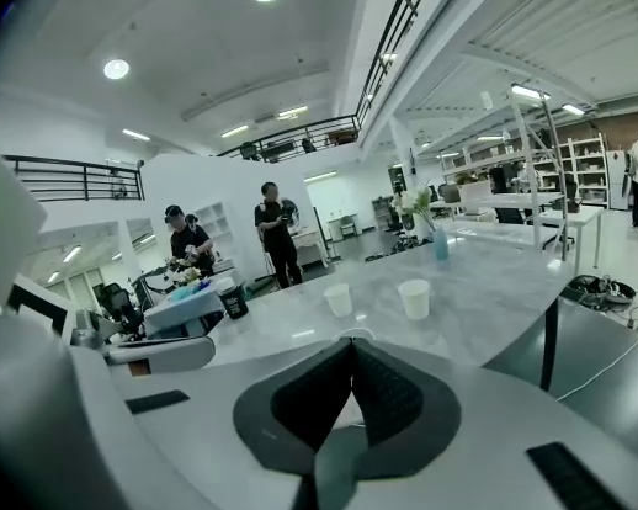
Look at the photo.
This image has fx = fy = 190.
Camera-to-pixel [269, 232] range? A rough figure will do.
=> 2.4 metres
For this image, is pixel [264, 297] less than 1.7 metres away from the camera? Answer yes or no.
=> yes
Please tell me whether pixel [240, 250] or pixel [524, 202] is farther from the camera.
=> pixel [240, 250]
